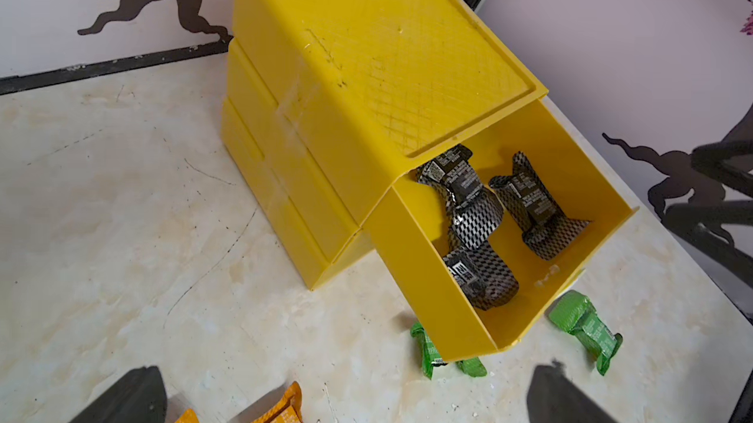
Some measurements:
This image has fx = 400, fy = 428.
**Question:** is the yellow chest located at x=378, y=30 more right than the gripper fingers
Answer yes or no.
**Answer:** Yes.

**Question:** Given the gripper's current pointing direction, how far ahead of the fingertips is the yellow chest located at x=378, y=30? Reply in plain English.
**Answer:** The axial distance from the jaws to the yellow chest located at x=378, y=30 is 25.6 centimeters.

